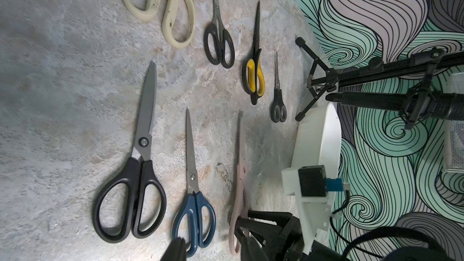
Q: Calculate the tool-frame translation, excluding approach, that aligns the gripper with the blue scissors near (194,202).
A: Move the gripper 2.4 cm left and 7.5 cm down.
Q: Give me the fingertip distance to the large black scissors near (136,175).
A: 11.3 cm in a straight line.
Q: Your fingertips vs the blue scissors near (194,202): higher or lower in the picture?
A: In the picture, the fingertips appear lower than the blue scissors near (194,202).
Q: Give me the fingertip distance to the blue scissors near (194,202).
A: 13.5 cm in a straight line.
